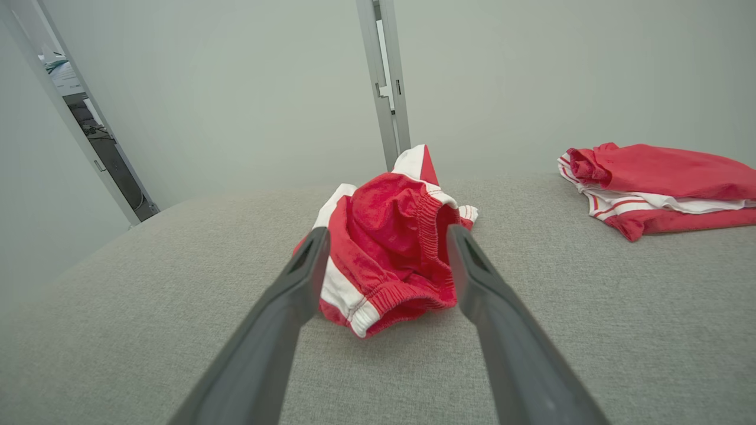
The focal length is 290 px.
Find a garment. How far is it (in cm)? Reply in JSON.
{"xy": [387, 219], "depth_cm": 23.9}
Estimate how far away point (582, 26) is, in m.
0.587
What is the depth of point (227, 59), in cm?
80.2
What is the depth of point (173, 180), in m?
1.087
